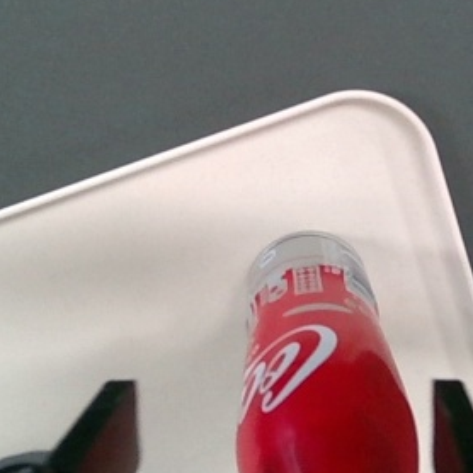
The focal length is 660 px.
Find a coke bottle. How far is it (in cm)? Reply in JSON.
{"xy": [324, 443], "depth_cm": 13.8}
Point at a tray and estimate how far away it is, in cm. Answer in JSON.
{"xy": [22, 300], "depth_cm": 27.5}
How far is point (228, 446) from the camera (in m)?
0.30
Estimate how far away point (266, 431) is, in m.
0.15
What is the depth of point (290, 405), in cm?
14.7
